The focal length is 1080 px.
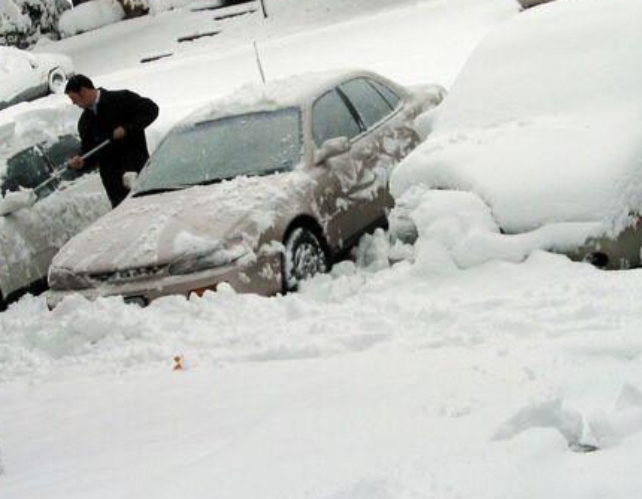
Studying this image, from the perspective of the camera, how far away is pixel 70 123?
1015cm

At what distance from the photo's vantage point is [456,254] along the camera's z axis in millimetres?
6522

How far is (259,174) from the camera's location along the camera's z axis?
25.9 feet

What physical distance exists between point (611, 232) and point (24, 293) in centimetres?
512

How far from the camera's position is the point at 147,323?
6526mm

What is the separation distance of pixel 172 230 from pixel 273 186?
2.62 feet

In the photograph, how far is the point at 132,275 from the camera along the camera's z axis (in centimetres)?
719

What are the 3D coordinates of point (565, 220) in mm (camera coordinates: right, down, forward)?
(1410, -171, 6346)

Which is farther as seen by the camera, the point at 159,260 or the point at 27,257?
the point at 27,257

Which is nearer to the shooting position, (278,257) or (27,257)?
(278,257)

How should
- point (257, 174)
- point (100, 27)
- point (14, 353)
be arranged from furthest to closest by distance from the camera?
point (100, 27)
point (257, 174)
point (14, 353)

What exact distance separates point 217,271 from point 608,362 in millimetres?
3138

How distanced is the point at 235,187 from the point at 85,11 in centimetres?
2542

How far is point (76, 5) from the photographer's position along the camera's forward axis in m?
34.1

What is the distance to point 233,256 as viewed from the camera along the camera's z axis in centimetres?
703

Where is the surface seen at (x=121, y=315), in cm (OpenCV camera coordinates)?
(-123, 41, 665)

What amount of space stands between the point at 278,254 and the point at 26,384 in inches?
76.9

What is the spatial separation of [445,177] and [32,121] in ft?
15.4

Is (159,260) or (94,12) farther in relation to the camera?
(94,12)

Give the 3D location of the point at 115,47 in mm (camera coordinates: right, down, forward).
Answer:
(-5408, -5326, 28113)

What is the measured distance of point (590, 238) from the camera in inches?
245

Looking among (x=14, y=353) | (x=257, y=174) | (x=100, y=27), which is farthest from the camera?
(x=100, y=27)

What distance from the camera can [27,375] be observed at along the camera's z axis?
20.5 feet
